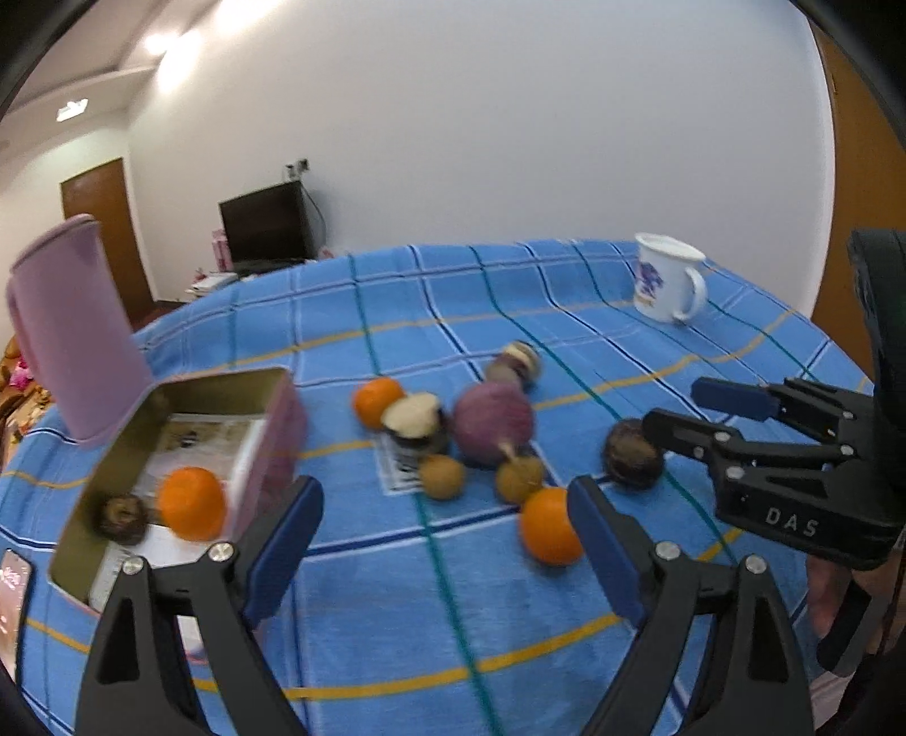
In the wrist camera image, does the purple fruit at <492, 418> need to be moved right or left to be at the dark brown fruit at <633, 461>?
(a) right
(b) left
a
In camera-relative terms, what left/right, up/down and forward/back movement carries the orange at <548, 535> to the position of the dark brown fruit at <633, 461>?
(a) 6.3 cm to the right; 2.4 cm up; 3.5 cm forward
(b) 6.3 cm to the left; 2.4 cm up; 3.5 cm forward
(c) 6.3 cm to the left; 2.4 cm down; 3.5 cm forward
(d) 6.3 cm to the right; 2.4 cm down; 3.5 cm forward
a
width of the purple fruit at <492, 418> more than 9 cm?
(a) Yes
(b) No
b
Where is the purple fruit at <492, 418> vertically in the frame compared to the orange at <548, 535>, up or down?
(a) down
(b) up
b
